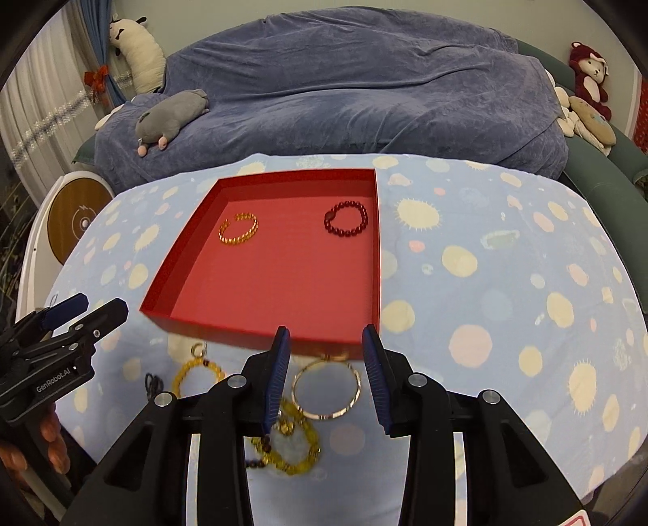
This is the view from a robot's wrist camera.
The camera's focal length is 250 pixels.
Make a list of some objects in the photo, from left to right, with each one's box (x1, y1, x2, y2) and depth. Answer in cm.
1. gray plush toy: [135, 89, 209, 157]; 78.4 cm
2. red box: [141, 169, 380, 359]; 26.8 cm
3. gold bangle: [171, 343, 225, 399]; 23.5 cm
4. gold bangle: [219, 213, 258, 245]; 32.3 cm
5. gold bangle: [251, 399, 320, 475]; 19.1 cm
6. dark red bead bracelet: [324, 201, 368, 237]; 32.9 cm

